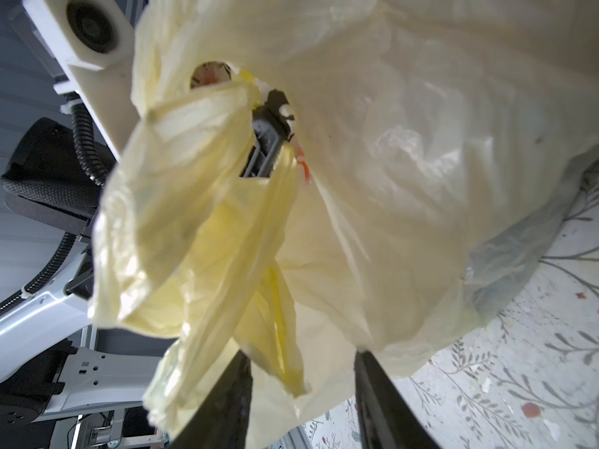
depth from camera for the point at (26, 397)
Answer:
Approximately 0.314 meters.
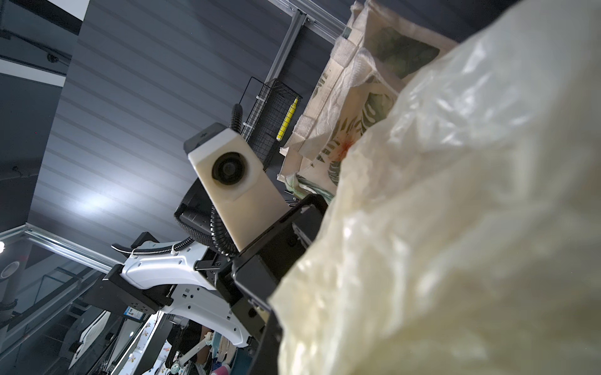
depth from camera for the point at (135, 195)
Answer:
Approximately 0.737 meters.
